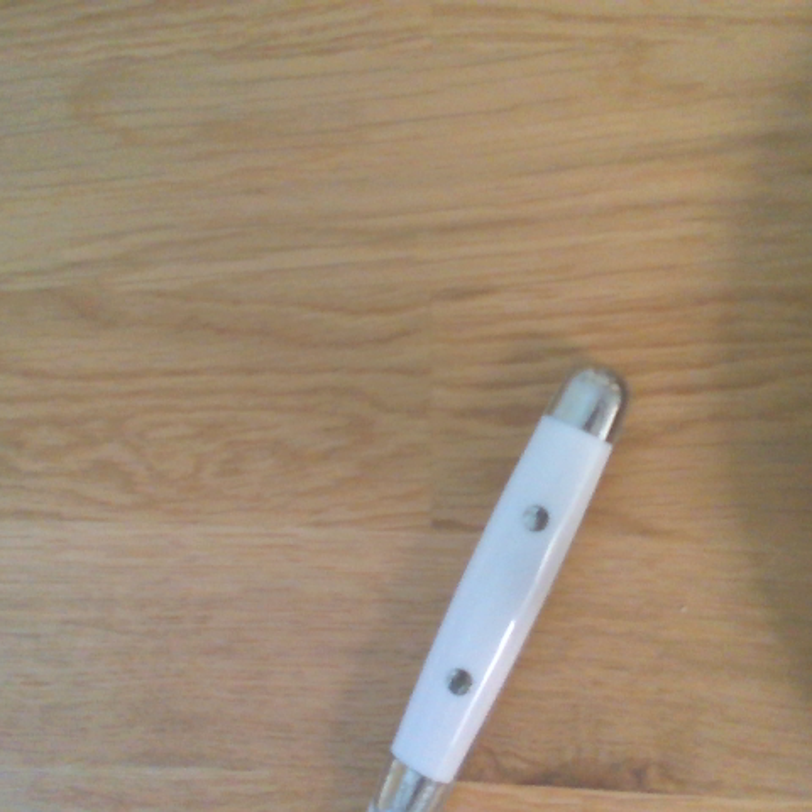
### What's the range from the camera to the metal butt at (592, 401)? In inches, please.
I'd estimate 7.6in.

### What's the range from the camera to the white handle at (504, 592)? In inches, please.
I'd estimate 7.5in.

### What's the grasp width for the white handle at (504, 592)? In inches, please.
Around 0.6in across.

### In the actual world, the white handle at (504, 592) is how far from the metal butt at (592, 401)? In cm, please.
Just about 3.9cm.

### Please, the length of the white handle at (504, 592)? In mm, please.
Best guess, 70mm.

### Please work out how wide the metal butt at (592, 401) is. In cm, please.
1.2cm

